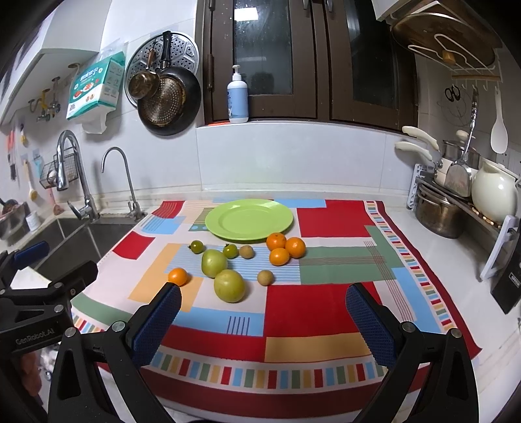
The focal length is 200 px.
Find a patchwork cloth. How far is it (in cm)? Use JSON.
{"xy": [237, 359], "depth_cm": 20.4}
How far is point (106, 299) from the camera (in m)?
0.264
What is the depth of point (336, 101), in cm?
52.0
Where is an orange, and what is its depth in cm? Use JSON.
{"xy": [279, 256], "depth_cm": 35.2}
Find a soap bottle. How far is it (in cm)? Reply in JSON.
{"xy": [237, 88], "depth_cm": 47.5}
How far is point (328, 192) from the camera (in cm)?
58.9
